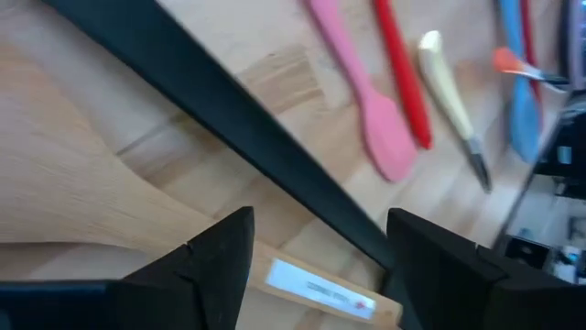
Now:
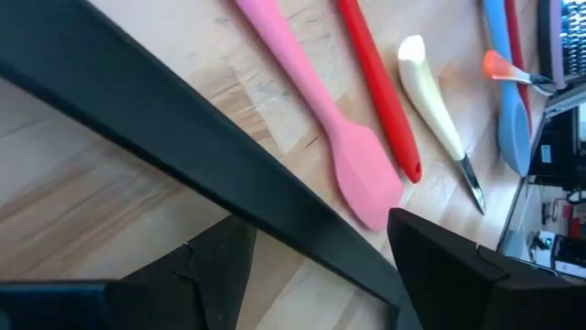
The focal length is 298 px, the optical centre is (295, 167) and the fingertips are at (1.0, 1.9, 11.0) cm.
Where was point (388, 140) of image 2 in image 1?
[407, 113]
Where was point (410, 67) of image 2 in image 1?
[428, 55]
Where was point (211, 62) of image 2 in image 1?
[290, 40]
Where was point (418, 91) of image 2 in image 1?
[434, 75]
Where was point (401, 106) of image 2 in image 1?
[418, 86]
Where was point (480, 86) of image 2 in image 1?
[493, 79]
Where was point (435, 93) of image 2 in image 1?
[448, 79]
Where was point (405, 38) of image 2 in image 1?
[426, 32]
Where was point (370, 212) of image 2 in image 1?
[391, 166]
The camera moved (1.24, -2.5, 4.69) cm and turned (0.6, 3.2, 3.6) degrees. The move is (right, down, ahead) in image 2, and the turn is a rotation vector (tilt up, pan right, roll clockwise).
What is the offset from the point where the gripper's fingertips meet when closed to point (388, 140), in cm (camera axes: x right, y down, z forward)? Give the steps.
Same point in image 1: (407, 113)
Lens distortion: small
Without the rotation = (407, 113) rotated by (-0.6, -3.2, -3.6) degrees = (385, 111)
Parallax in y = 111 − 140 = -29 px
Pixels from centre = 111 − 167 = -56 px
Depth = (focal length × move down − pixels from centre × move ahead) / parallax = (298 × (-2.5) − (-56) × 4.69) / (-29) = (-745 − (-262.64)) / (-29) = -482.36 / (-29) = 16.6 cm
Right of the camera = (x − centre x) × depth / focal length = (388 − 295) × 16.6 / 298 = 5.2 cm
Down from the camera = (y − centre y) × depth / focal length = (140 − 167) × 16.6 / 298 = -1.5 cm
Offset = (right, down, depth) − fingertips = (5.2, -1.5, 16.6) − (1.0, 1.9, 11.0) = (4.2, -3.4, 5.6) cm
Is that point where the fingertips would close? no
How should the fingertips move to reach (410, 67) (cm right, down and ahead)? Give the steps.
Same point in image 1: (428, 55)
Lens distortion: small
Without the rotation = (428, 55) rotated by (-0.6, -3.2, -3.6) degrees = (401, 54)
Parallax in y = 54 − 67 = -13 px
Pixels from centre = 54 − 167 = -113 px
Depth = (focal length × move down − pixels from centre × move ahead) / parallax = (298 × (-2.5) − (-113) × 4.69) / (-13) = (-745 − (-529.97)) / (-13) = -215.03 / (-13) = 16.5 cm
Right of the camera = (x − centre x) × depth / focal length = (410 − 295) × 16.5 / 298 = 6.4 cm
Down from the camera = (y − centre y) × depth / focal length = (67 − 167) × 16.5 / 298 = -5.5 cm
Offset = (right, down, depth) − fingertips = (6.4, -5.5, 16.5) − (1.0, 1.9, 11.0) = (5.4, -7.4, 5.5) cm
Is that point where the fingertips would close? no
